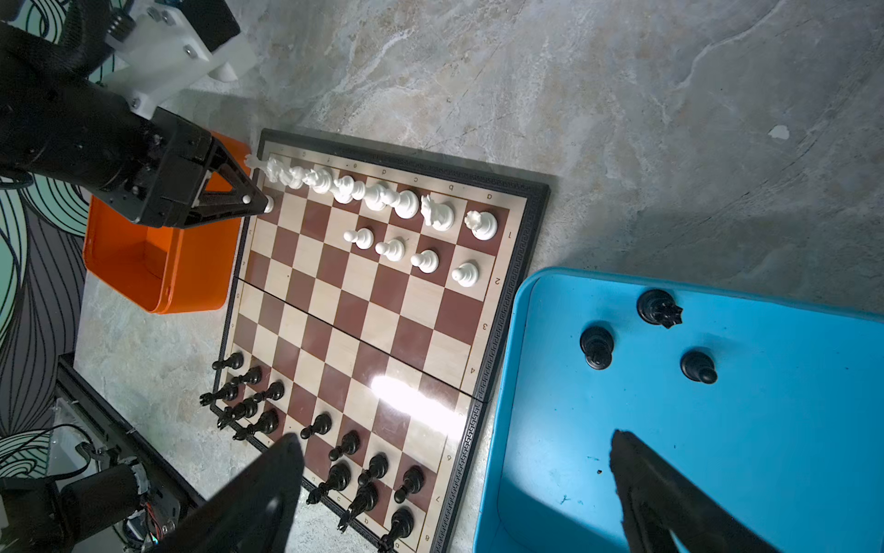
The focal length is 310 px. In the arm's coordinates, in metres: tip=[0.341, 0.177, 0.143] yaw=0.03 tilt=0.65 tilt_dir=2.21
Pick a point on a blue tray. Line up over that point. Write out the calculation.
Blue tray: at (775, 436)
Spot straight below the gripper: (512, 376)
Offset right in the image ≈ 0.130 m
Offset up in the image ≈ -0.027 m
Image right, in the arm's axes = (cos(yaw), sin(yaw)) = (cos(0.03), sin(0.03)) = (1.000, 0.030)
Image up, in the arm's axes = (-sin(yaw), cos(yaw)) = (-0.030, 1.000)
Move = offset right · image right + offset up · image up = 0.130 · (1.000, 0.030) + (-0.027) · (-0.030, 1.000) = (0.131, -0.023) m
Target = tip + move = (0.341, 0.177) + (0.131, -0.023) = (0.472, 0.154) m
Distance to move = √(0.131² + (-0.023)²) = 0.133 m
Already lined up (within 0.02 m)? 0.133 ≥ 0.02, so no
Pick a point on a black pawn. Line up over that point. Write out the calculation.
Black pawn: at (339, 473)
Spot straight below the gripper: (512, 376)
Offset right in the image ≈ -0.152 m
Offset up in the image ≈ -0.096 m
Image right, in the arm's axes = (cos(yaw), sin(yaw)) = (cos(0.03), sin(0.03)) = (1.000, 0.030)
Image up, in the arm's axes = (-sin(yaw), cos(yaw)) = (-0.030, 1.000)
Move = offset right · image right + offset up · image up = -0.152 · (1.000, 0.030) + (-0.096) · (-0.030, 1.000) = (-0.149, -0.101) m
Target = tip + move = (0.341, 0.177) + (-0.149, -0.101) = (0.192, 0.076) m
Distance to move = √((-0.149)² + (-0.101)²) = 0.180 m
Already lined up (within 0.02 m)? 0.180 ≥ 0.02, so no
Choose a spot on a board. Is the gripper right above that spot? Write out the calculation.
Board: at (379, 342)
Spot straight below the gripper: (512, 376)
Offset right in the image ≈ -0.116 m
Offset up in the image ≈ 0.005 m
Image right, in the arm's axes = (cos(yaw), sin(yaw)) = (cos(0.03), sin(0.03)) = (1.000, 0.030)
Image up, in the arm's axes = (-sin(yaw), cos(yaw)) = (-0.030, 1.000)
Move = offset right · image right + offset up · image up = -0.116 · (1.000, 0.030) + 0.005 · (-0.030, 1.000) = (-0.116, 0.002) m
Target = tip + move = (0.341, 0.177) + (-0.116, 0.002) = (0.225, 0.179) m
Distance to move = √((-0.116)² + 0.002²) = 0.116 m
Lined up (within 0.02 m)? 0.116 ≥ 0.02, so no
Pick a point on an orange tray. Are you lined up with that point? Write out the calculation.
Orange tray: at (167, 267)
Spot straight below the gripper: (512, 376)
Offset right in the image ≈ -0.333 m
Offset up in the image ≈ 0.065 m
Image right, in the arm's axes = (cos(yaw), sin(yaw)) = (cos(0.03), sin(0.03)) = (1.000, 0.030)
Image up, in the arm's axes = (-sin(yaw), cos(yaw)) = (-0.030, 1.000)
Move = offset right · image right + offset up · image up = -0.333 · (1.000, 0.030) + 0.065 · (-0.030, 1.000) = (-0.335, 0.055) m
Target = tip + move = (0.341, 0.177) + (-0.335, 0.055) = (0.006, 0.232) m
Distance to move = √((-0.335)² + 0.055²) = 0.339 m
Lined up (within 0.02 m)? 0.339 ≥ 0.02, so no
